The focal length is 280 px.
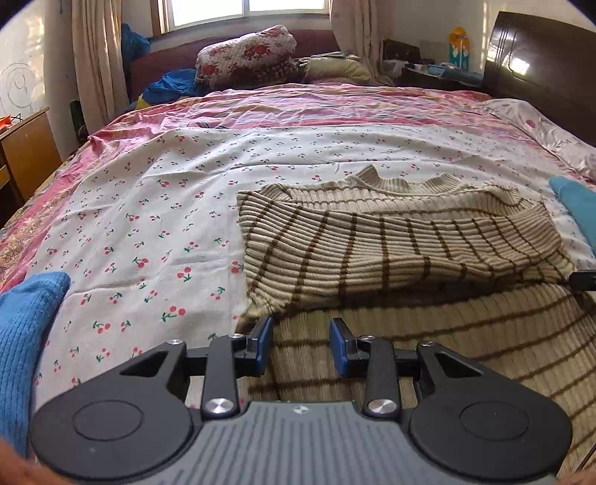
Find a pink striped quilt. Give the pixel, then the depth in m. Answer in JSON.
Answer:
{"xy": [316, 108], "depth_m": 0.629}

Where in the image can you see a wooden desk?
[26, 149]

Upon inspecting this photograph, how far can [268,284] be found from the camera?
19.5 cm

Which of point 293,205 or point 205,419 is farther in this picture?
point 293,205

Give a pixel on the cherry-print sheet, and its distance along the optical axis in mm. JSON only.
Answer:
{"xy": [149, 208], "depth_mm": 315}

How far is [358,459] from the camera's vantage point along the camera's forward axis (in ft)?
0.142

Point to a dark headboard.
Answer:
(539, 66)

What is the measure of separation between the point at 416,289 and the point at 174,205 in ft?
0.972

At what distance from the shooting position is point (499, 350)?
16.5cm

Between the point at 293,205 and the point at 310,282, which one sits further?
the point at 293,205

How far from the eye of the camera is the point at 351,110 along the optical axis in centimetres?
62.6

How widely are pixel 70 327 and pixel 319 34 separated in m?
2.246

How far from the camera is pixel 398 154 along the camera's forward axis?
441 mm

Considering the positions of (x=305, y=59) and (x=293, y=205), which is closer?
(x=293, y=205)

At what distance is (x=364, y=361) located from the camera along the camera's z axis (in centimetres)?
10.2

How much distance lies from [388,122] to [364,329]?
562 mm

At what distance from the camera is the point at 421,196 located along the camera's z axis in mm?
310

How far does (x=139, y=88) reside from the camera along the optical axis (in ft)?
5.111

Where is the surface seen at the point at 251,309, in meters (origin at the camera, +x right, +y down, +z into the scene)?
(-0.032, 0.033, 0.180)

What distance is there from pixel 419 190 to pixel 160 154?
42.9 centimetres

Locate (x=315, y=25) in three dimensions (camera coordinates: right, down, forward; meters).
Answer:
(0.115, -1.829, 1.599)
